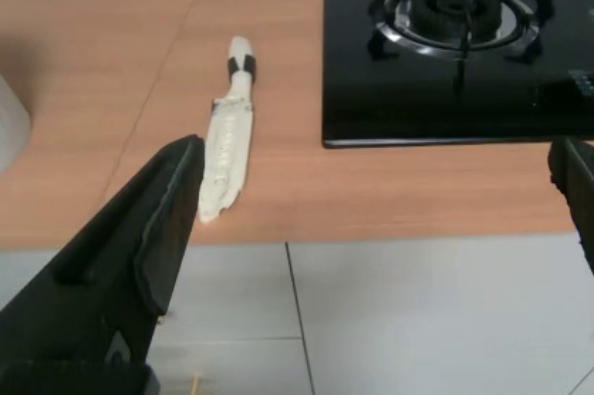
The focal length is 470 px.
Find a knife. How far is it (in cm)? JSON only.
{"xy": [230, 147], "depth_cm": 40.5}
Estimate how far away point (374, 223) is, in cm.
36.8
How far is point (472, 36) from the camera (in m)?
0.526
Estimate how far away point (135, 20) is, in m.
0.576
